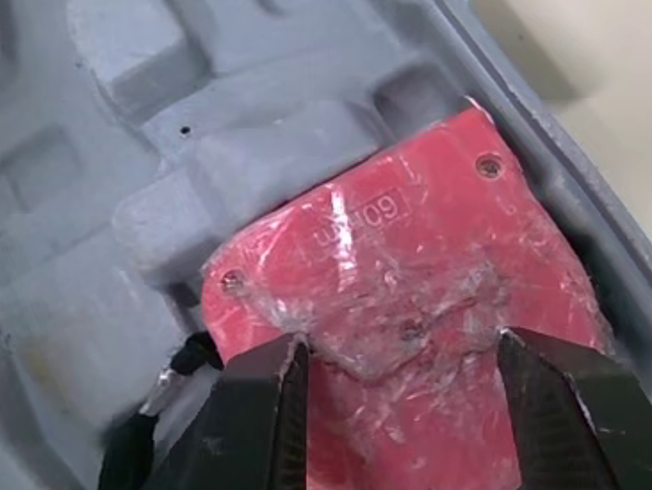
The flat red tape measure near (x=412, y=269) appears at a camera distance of 104 mm.
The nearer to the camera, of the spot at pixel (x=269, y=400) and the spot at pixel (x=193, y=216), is the spot at pixel (x=269, y=400).
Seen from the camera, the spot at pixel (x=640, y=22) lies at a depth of 132 mm.
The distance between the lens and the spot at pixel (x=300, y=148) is 121 mm.
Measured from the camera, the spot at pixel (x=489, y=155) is 111 mm away.
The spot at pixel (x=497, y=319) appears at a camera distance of 101 mm.
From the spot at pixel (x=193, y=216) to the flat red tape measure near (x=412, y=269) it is 40 mm.
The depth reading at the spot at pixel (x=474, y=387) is 98 mm.
